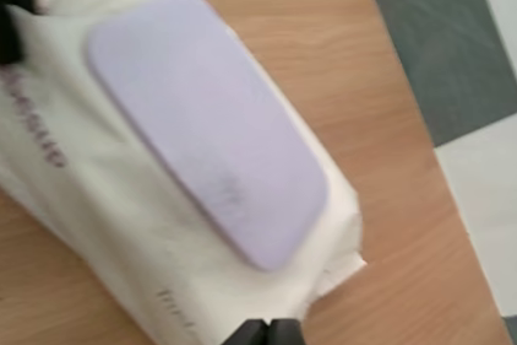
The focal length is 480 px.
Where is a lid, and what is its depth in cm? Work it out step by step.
Position in the image: (207, 122)
Endpoints: (127, 11), (306, 235)
Size in pixels = √((306 − 127)² + (235 − 11)²) = 287 px
Physical size ≈ 11.6 cm
Distance from the camera = focal length × physical size / size in pixels = 480 × 11.6 / 287 = 19.4 cm
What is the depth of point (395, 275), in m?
0.346
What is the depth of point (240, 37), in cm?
31.5
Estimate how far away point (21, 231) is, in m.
0.213
